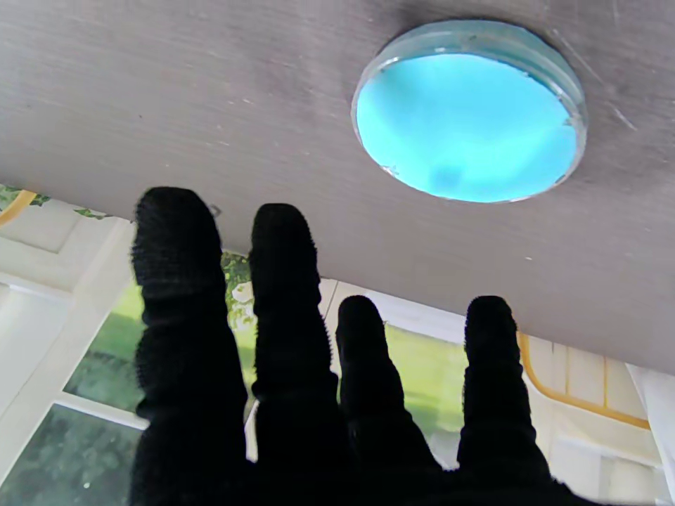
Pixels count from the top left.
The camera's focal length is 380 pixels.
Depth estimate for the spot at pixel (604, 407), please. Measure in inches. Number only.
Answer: 17.8
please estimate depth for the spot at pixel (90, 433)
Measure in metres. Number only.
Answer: 0.438
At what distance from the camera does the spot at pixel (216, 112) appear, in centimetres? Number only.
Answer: 20.9
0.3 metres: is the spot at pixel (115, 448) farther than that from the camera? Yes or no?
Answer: yes
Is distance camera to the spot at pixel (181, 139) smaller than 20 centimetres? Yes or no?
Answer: no
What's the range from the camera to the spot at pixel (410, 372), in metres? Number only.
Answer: 0.473
